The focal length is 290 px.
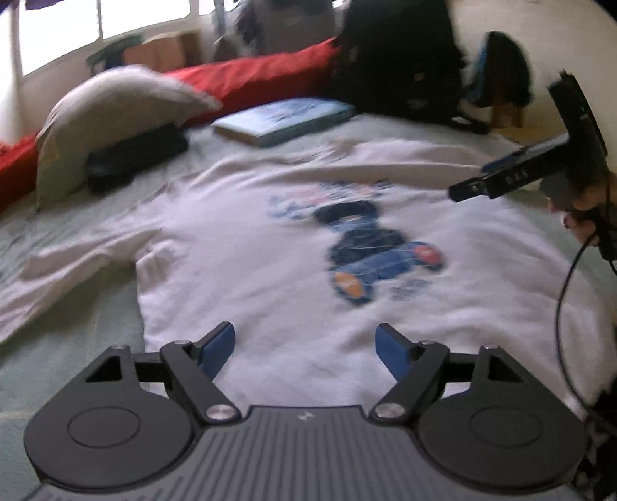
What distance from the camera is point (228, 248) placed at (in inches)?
9.87

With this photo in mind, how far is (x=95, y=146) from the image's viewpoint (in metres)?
0.42

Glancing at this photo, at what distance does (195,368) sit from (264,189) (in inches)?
10.81

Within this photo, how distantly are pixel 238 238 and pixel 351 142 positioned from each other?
0.28 metres

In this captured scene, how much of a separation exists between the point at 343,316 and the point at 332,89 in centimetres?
72.1

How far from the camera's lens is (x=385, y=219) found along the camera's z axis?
10.91 inches

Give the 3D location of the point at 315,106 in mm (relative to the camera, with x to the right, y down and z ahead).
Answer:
(22, -342, 580)

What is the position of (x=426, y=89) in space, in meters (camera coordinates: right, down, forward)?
(0.301, -0.423, 0.576)

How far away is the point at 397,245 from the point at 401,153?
21.4cm

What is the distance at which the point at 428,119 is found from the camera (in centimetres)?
60.7

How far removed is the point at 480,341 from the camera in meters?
0.17

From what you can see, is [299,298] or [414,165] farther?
[414,165]

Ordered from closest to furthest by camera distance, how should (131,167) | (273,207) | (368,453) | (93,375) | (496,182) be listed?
(368,453)
(93,375)
(496,182)
(273,207)
(131,167)

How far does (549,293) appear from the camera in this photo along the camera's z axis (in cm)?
19.6

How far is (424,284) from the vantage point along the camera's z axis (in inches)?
8.37

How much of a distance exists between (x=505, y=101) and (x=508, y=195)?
1095mm

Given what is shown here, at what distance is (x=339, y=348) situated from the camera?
0.17 meters

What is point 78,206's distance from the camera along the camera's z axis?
36.5 cm

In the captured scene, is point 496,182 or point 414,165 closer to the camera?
point 496,182

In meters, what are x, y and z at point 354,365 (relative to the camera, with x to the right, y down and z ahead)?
(0.030, 0.064, 0.165)

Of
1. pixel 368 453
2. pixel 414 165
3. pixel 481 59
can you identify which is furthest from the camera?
pixel 481 59

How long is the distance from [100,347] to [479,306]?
0.966ft

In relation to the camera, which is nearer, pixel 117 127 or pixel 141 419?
pixel 141 419
